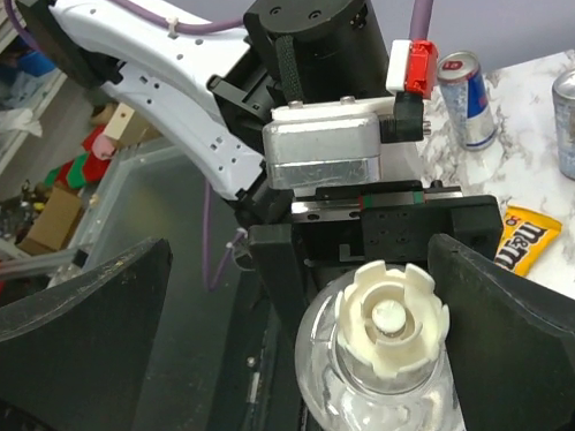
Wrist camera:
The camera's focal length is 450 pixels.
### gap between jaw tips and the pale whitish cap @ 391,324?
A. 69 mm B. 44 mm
B

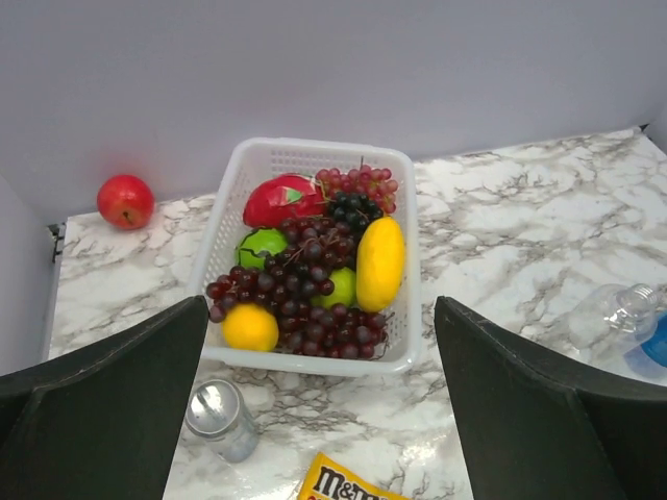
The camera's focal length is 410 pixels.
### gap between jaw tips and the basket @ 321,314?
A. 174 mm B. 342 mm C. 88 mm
B

